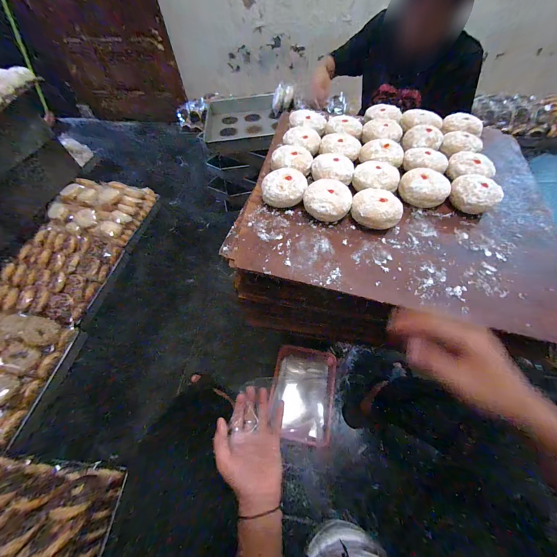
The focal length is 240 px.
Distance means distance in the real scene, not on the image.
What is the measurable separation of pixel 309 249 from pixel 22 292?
46.37 inches

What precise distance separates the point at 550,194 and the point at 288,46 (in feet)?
6.085

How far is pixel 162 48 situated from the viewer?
65.98 inches

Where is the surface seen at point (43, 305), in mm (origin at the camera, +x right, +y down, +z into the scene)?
(-912, 103, 940)

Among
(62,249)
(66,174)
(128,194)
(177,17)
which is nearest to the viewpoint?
(62,249)

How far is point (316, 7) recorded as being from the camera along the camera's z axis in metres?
1.590

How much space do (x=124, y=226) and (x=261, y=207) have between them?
1051 mm

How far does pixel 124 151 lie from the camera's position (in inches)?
68.77

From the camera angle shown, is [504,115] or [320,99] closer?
[320,99]

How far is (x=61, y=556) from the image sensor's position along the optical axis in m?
0.563

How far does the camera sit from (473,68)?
2.807 feet

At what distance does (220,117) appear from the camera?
116.2cm

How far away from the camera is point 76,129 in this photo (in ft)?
5.100

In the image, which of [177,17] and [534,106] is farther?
[177,17]

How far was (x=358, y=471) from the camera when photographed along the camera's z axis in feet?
2.380

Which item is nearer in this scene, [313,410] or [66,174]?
[313,410]

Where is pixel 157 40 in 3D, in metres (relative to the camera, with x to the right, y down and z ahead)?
(-0.821, -1.619, 1.649)

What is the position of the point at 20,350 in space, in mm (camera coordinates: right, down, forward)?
(-908, 252, 851)

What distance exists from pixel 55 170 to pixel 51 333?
1046mm

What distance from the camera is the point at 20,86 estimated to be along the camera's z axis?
1004 millimetres

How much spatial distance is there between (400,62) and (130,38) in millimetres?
1775

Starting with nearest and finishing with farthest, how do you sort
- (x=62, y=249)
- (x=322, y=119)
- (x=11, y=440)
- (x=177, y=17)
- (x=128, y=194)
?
(x=322, y=119) → (x=11, y=440) → (x=62, y=249) → (x=128, y=194) → (x=177, y=17)

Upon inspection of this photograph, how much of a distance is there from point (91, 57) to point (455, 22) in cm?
205.2
